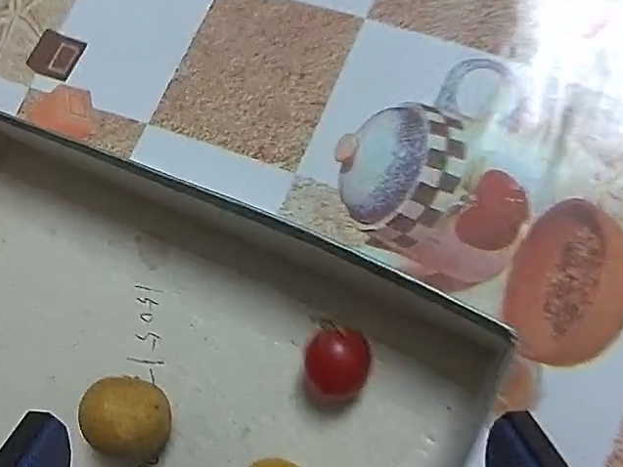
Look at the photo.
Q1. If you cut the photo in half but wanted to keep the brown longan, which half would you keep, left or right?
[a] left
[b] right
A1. a

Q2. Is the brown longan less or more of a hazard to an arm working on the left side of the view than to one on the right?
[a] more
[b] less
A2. a

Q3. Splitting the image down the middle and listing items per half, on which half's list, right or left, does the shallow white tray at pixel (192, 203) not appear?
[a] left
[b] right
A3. b

